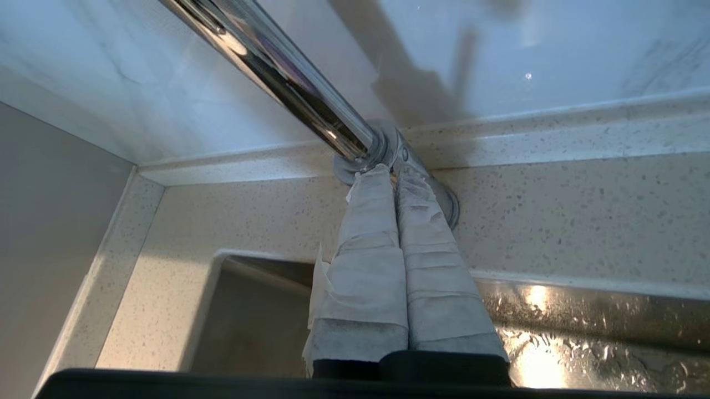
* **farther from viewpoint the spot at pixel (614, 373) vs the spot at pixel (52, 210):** spot at pixel (52, 210)
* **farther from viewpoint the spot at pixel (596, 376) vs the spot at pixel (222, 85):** spot at pixel (596, 376)
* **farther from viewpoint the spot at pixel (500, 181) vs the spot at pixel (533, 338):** spot at pixel (533, 338)
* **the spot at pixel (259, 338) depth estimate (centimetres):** 45
